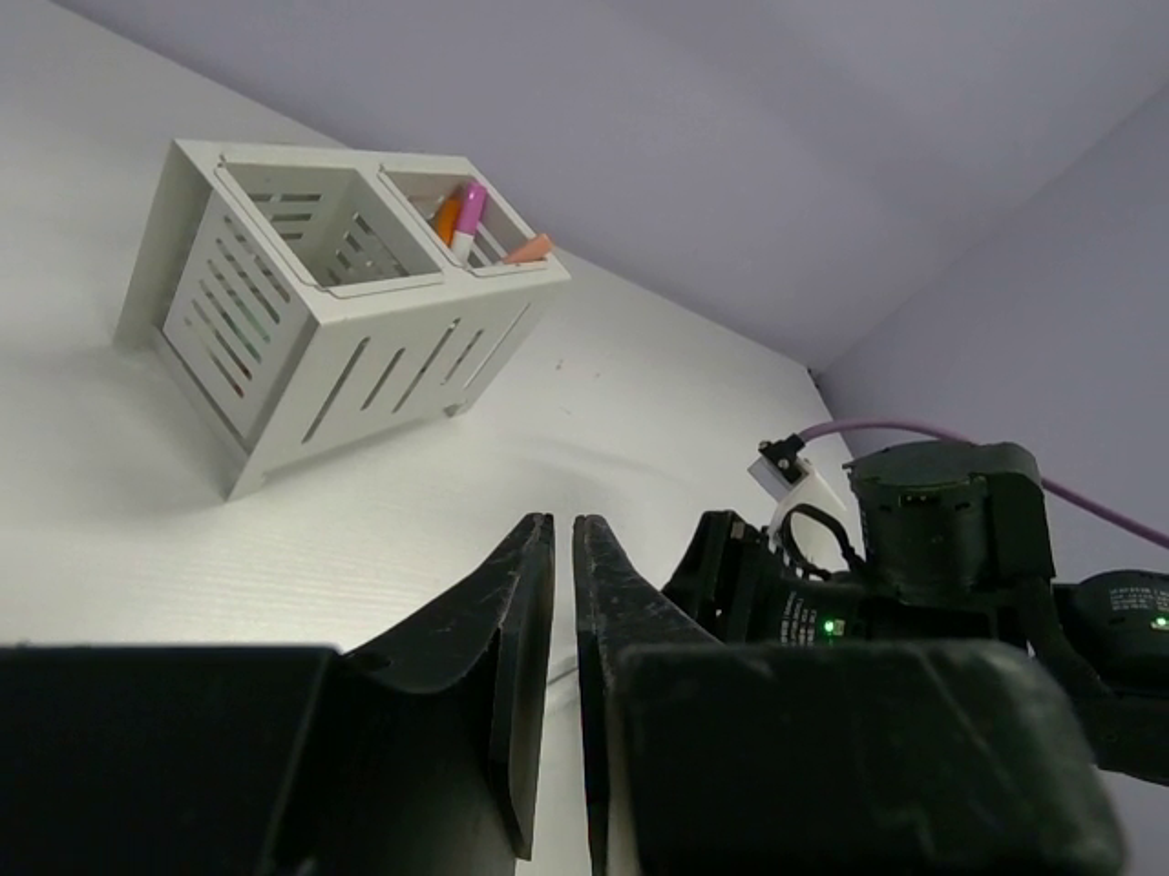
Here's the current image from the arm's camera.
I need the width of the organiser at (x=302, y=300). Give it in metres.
0.208 metres, roughly.

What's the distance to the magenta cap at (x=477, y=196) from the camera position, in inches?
The magenta cap at (x=477, y=196) sits about 16.8 inches away.

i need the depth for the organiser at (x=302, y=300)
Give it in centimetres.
Somewhere near 28.4 centimetres.

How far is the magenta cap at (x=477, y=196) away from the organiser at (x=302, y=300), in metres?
I get 0.176 metres.

